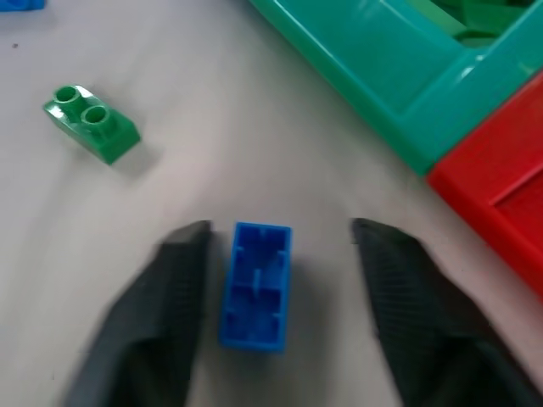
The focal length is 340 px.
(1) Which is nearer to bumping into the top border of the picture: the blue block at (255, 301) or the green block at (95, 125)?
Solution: the green block
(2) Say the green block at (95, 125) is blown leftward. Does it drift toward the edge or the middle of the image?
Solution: the edge
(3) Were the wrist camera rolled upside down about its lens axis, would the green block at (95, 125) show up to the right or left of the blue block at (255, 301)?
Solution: right
